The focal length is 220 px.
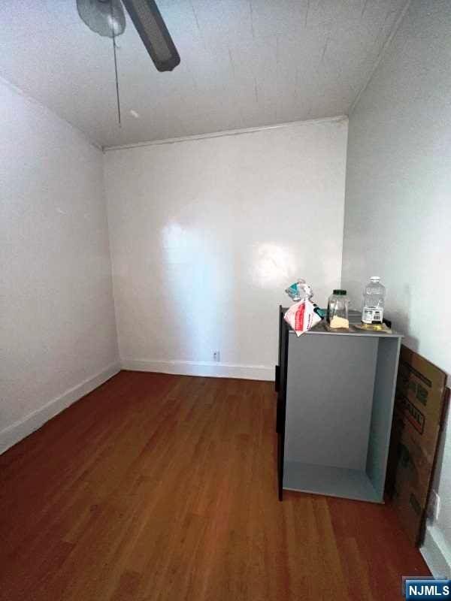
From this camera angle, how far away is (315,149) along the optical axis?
2062 millimetres

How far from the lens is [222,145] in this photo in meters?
2.20

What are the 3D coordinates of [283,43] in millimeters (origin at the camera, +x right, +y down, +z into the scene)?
(341, -1508, 1304)

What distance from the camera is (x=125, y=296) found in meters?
2.64

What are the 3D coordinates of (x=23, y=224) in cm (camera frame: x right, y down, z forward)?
(-152, -57, 168)

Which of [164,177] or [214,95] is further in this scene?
[164,177]

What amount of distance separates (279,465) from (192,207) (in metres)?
2.28

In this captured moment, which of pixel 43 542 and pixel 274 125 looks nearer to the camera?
pixel 43 542

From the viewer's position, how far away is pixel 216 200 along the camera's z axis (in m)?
2.29

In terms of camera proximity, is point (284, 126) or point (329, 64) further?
point (284, 126)

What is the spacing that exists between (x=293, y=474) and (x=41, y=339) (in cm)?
211

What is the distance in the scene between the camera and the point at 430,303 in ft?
3.21

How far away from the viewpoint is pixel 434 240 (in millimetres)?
950

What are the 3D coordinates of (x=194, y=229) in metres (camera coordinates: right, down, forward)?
(-0.33, -0.76, 2.37)

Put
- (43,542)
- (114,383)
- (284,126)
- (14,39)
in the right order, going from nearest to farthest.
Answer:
(43,542)
(14,39)
(284,126)
(114,383)

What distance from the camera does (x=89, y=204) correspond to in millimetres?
2275

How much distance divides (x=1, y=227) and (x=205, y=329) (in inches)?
72.6

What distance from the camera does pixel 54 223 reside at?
191cm

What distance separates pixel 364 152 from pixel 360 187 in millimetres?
235

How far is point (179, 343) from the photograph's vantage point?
2604 mm

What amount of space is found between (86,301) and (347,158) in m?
2.83

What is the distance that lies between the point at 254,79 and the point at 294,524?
106 inches

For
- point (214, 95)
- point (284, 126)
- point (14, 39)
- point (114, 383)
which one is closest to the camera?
point (14, 39)
